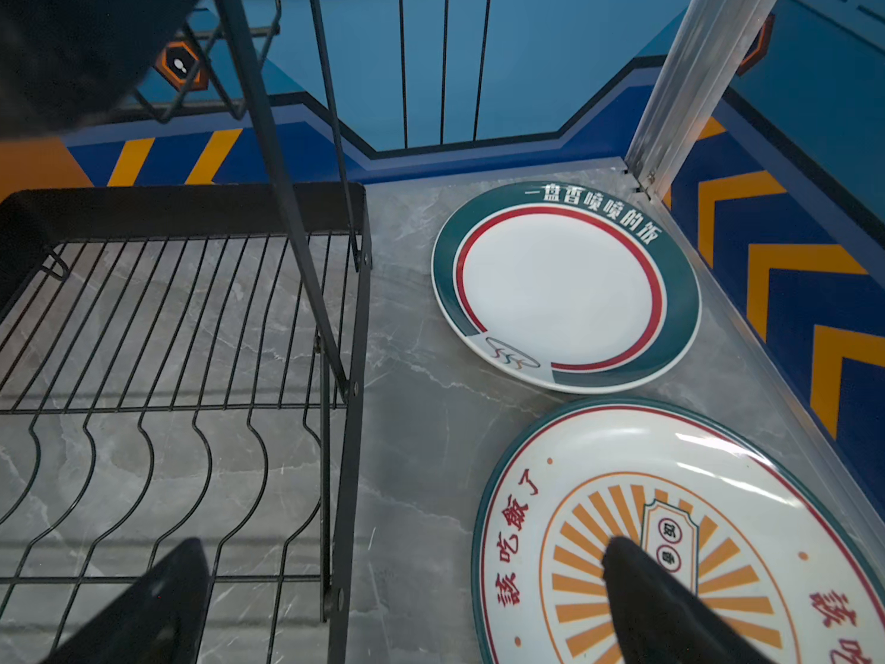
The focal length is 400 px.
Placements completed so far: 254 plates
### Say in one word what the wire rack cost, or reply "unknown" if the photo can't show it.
Unknown

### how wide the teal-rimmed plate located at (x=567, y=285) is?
Measured across, the teal-rimmed plate located at (x=567, y=285) comes to 20.1 cm.

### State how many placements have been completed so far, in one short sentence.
So far, 254 plates have been placed.

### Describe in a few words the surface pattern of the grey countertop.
Marble-like with pale veins

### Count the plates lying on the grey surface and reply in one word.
Two

